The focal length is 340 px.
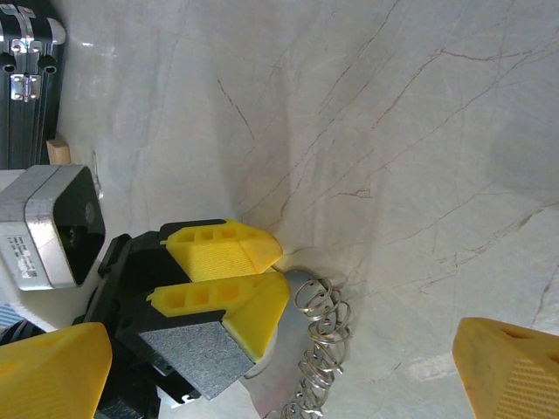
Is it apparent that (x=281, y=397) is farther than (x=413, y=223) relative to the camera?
Yes

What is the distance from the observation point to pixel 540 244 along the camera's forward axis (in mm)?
121

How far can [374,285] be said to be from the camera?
171 millimetres

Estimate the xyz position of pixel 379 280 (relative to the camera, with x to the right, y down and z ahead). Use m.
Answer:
(0.051, 0.034, 0.168)

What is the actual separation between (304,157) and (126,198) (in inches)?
8.69

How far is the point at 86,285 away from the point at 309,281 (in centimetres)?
12.1

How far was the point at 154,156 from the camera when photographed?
276mm

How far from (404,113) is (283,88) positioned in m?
0.07

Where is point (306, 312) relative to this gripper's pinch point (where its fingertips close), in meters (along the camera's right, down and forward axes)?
(0.017, 0.027, 0.114)

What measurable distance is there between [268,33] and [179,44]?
0.08 meters

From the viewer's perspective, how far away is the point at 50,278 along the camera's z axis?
0.14 meters

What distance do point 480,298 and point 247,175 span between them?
13.6 centimetres

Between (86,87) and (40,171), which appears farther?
(86,87)

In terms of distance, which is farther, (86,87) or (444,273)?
(86,87)

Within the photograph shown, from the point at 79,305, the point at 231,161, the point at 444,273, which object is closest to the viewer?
the point at 444,273

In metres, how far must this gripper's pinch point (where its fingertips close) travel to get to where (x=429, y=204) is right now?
0.09

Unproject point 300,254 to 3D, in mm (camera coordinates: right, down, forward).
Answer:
(14, 25, 199)

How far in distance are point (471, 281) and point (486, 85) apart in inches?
2.98

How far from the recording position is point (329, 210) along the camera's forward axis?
0.18m

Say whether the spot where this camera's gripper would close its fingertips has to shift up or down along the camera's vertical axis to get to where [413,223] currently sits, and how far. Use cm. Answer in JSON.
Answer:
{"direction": "up", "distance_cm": 3.0}

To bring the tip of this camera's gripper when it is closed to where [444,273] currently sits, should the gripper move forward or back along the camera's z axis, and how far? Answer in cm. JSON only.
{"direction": "forward", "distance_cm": 5.3}

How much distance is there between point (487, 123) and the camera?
122mm

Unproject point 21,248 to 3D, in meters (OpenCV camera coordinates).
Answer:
(-0.100, 0.015, 0.133)

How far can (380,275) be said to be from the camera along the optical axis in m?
0.17

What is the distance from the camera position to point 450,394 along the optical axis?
159 mm

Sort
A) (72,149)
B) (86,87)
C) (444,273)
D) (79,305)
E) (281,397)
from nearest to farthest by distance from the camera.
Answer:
(444,273) → (79,305) → (281,397) → (86,87) → (72,149)

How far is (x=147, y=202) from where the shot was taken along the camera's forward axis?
30.4 centimetres
